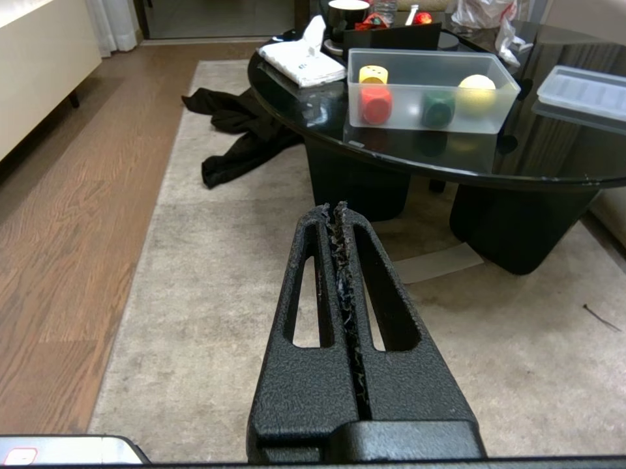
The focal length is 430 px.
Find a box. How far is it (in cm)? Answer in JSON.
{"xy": [428, 105], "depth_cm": 65.8}
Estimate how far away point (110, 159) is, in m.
1.440
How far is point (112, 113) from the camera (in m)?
1.716
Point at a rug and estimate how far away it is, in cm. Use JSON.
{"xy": [581, 388], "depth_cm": 78.9}
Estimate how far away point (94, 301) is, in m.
0.966
